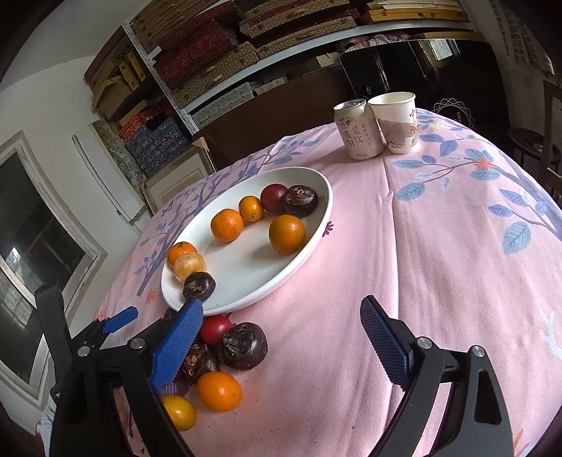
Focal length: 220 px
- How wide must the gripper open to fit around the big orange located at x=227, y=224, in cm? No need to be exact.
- 5 centimeters
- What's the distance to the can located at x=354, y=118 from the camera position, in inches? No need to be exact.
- 10 inches
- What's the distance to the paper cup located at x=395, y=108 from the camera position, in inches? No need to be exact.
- 9 inches
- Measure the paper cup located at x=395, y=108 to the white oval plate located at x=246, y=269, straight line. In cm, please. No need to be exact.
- 28 centimeters
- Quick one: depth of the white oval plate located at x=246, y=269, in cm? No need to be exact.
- 24 centimeters
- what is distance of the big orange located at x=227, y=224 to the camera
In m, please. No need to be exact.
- 0.28 meters
